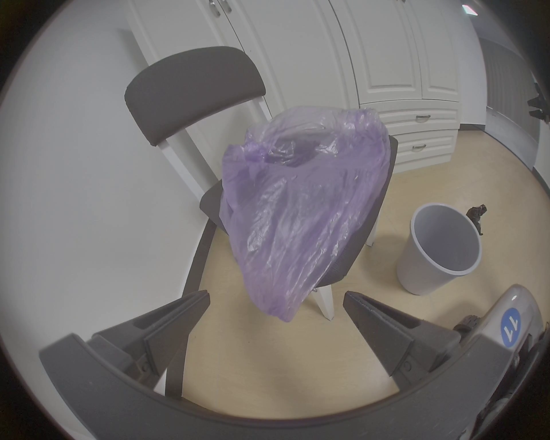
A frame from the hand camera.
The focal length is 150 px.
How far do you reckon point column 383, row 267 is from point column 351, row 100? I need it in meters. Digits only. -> 0.708
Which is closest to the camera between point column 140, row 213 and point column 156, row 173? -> point column 140, row 213
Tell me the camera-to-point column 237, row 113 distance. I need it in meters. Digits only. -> 0.550
